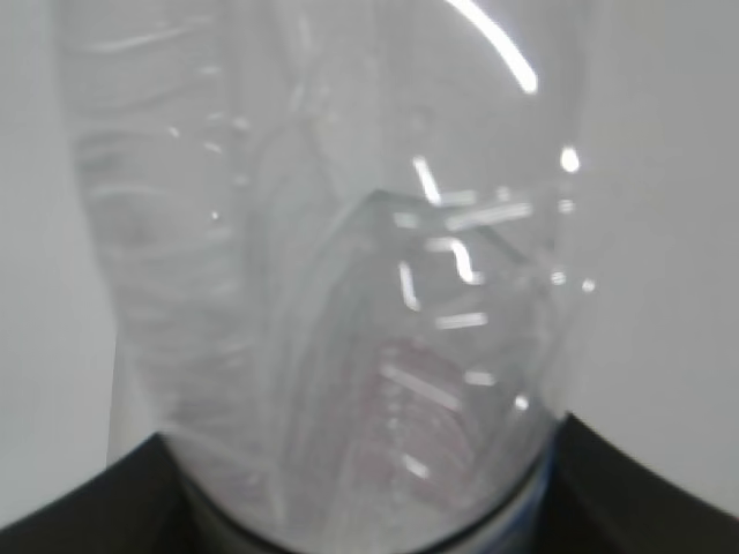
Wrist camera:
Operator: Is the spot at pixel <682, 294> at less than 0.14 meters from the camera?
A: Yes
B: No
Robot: B: No
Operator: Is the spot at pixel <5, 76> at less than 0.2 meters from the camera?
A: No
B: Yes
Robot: A: No
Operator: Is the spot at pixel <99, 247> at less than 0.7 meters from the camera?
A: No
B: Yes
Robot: B: Yes
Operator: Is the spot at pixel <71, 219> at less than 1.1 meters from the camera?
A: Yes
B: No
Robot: A: Yes
